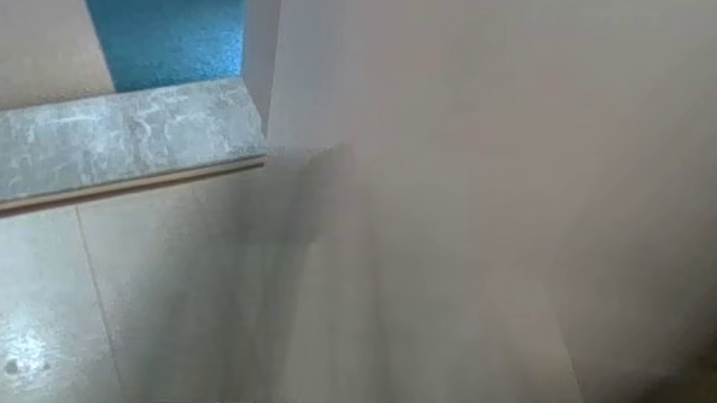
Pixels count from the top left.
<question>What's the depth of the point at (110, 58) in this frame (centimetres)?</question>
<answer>161.5 centimetres</answer>
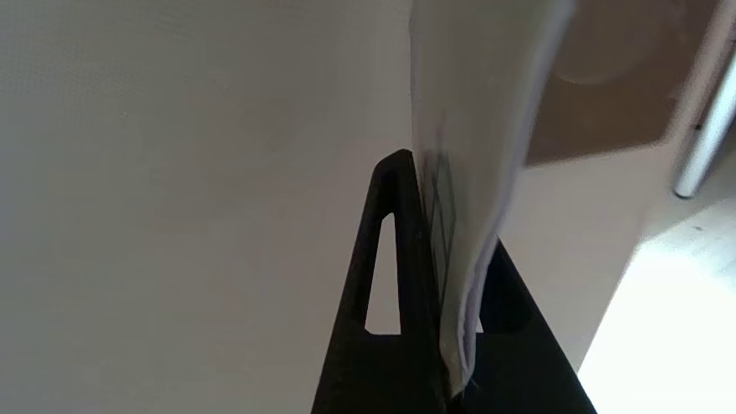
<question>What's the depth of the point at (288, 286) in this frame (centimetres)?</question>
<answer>27.1 centimetres</answer>
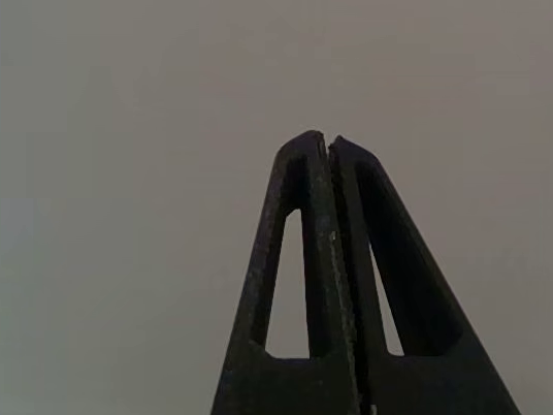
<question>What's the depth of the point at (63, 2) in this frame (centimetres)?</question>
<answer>46.4 centimetres</answer>
